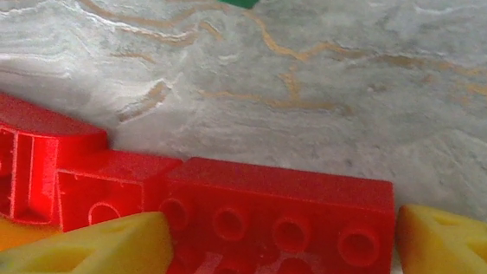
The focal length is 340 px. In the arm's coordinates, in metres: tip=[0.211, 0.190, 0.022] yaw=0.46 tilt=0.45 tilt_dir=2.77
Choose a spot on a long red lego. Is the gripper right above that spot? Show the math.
Long red lego: pixel (286, 217)
Spot straight below the gripper: (281, 223)
Offset right in the picture ~ 0.005 m
Offset up in the picture ~ 0.008 m
Picture right, in the arm's axes = (cos(yaw), sin(yaw)) = (cos(0.46), sin(0.46)) = (0.896, 0.444)
Picture up, in the arm's axes = (-sin(yaw), cos(yaw)) = (-0.444, 0.896)
Move = offset right * picture right + offset up * picture up = 0.005 * (0.896, 0.444) + 0.008 * (-0.444, 0.896) = (0.001, 0.009) m
New position = tip + move = (0.211, 0.190) + (0.001, 0.009) = (0.212, 0.199) m
Length of the move = sqrt(0.001**2 + 0.009**2) = 0.009 m
Lined up (within 0.02 m)? 0.009 < 0.02, so yes
